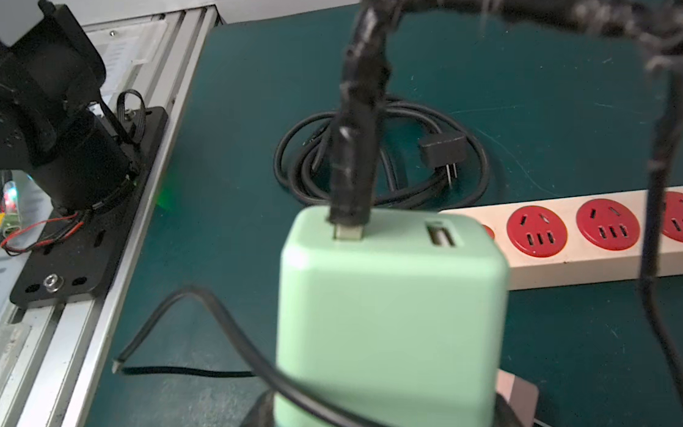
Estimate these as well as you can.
distance to the surface at column 259, row 21 minus distance to the surface at column 417, row 182 (cm)	21.7
depth order the surface at column 295, row 41 vs the surface at column 436, row 190 - farther	surface at column 295, row 41
the surface at column 365, row 324 camera distance (cm)	7.4
the surface at column 328, row 8 depth estimate (cm)	55.5
camera depth of the surface at column 92, row 193 (cm)	35.7
